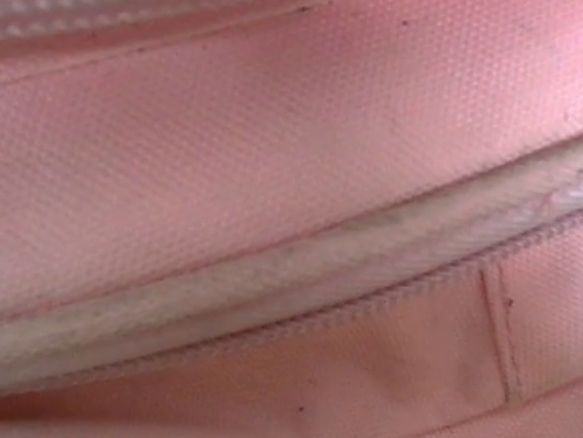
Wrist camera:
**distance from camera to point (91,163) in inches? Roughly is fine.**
3 inches

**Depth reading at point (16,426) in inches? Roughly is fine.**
3 inches

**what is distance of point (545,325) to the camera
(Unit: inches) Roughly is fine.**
4 inches

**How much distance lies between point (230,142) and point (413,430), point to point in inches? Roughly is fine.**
2 inches

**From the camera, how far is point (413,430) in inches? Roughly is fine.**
4 inches

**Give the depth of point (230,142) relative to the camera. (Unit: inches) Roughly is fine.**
3 inches

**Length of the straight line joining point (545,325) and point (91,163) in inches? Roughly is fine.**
3 inches

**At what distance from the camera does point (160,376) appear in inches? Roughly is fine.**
3 inches

